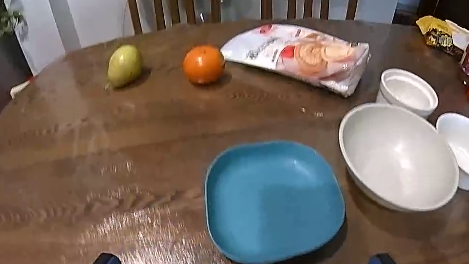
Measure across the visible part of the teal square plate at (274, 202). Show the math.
Physical size ≈ 13.5 cm
Edge pixels: (205, 216), (339, 186)
Size in pixels = √((339 − 205)² + (216 − 186)²) = 137 px
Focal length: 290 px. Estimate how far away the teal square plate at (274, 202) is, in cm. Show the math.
Distance from the camera = focal length × physical size ÷ size in pixels = 290 × 13.5 ÷ 137 = 28.6 cm
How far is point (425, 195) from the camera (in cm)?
28.1
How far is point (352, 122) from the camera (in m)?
0.301
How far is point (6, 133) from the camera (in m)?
0.368
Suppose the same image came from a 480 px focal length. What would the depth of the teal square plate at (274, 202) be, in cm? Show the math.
Distance from the camera = focal length × physical size ÷ size in pixels = 480 × 13.5 ÷ 137 = 47.3 cm
